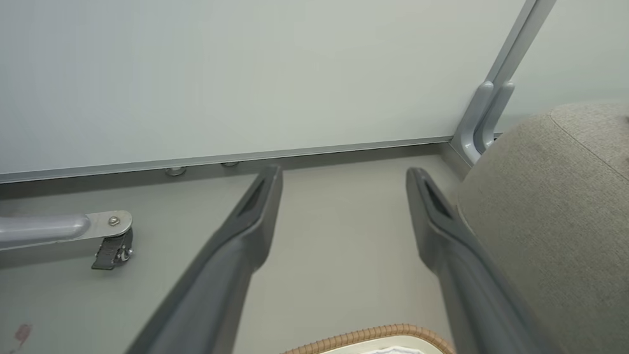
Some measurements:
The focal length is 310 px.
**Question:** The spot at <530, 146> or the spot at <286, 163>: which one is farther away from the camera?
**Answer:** The spot at <286, 163>.

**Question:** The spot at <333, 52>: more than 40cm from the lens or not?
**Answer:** Yes.

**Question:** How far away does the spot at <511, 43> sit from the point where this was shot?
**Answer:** 60.7cm.

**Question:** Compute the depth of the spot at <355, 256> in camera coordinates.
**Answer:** 57.8cm.

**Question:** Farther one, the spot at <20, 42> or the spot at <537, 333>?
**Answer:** The spot at <20, 42>.

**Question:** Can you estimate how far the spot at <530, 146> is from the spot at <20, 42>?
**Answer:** 67.7cm.

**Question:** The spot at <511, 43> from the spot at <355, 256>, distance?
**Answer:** 54.6cm.

